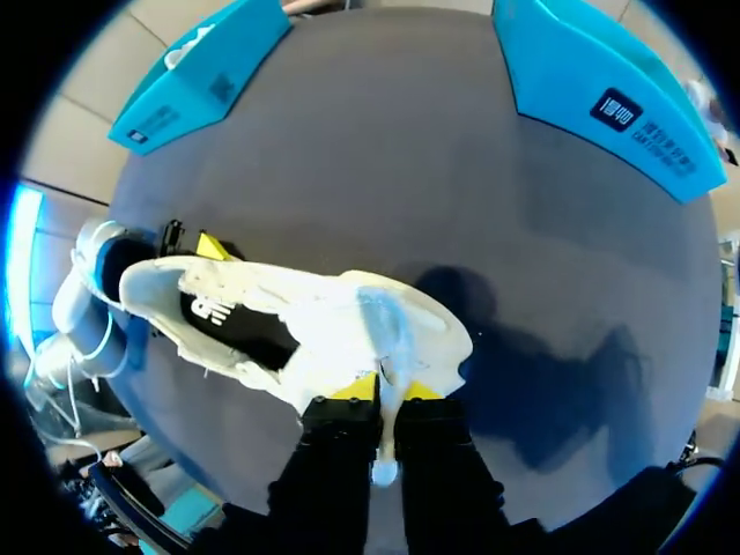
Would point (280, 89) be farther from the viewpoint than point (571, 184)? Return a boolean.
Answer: True
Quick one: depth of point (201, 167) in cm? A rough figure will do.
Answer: 25 cm
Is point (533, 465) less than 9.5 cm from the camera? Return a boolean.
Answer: False
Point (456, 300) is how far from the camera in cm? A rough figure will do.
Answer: 20 cm
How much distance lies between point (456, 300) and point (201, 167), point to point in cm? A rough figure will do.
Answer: 38 cm
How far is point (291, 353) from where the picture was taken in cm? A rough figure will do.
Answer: 21 cm
